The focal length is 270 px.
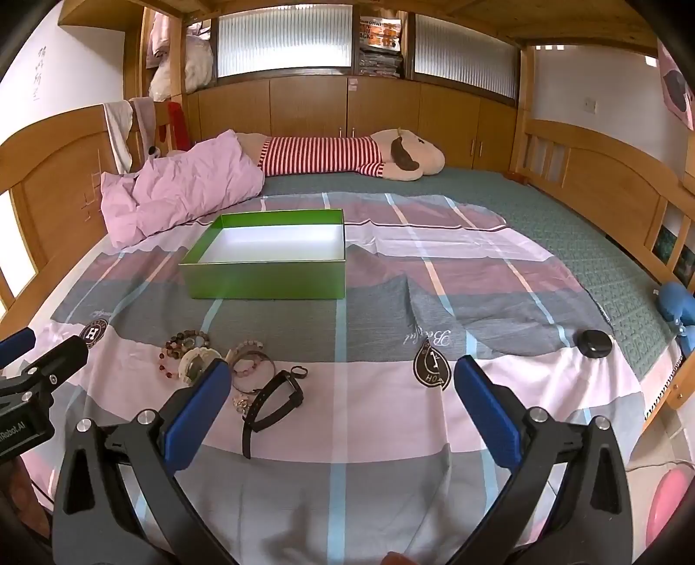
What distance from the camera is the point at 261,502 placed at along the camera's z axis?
0.595 ft

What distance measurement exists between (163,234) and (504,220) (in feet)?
3.396

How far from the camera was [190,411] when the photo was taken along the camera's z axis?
0.069 meters

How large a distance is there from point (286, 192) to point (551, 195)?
4.391 feet

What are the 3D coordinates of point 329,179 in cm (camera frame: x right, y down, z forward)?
(-5.6, -40.3, 99.2)

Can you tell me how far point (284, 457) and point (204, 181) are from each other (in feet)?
2.477

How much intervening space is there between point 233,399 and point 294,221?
1.260ft

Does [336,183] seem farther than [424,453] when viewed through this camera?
Yes

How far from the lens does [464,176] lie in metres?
1.173

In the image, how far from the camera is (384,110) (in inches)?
44.99

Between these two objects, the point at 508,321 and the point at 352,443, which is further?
the point at 508,321

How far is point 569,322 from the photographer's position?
36.1cm

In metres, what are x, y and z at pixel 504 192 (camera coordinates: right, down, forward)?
(0.733, -0.412, 1.013)

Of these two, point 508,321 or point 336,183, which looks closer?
point 508,321

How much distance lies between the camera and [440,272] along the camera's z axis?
489mm

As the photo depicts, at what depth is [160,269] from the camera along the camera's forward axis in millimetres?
484

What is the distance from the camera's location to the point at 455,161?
1.325 meters

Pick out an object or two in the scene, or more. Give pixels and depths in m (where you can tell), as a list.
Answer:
- black round case (594, 344)
- blue toy (678, 309)
- black strap (274, 400): 0.280 m
- small ring (299, 370)
- cream bangle (196, 363)
- open green box (269, 274): 0.388 m
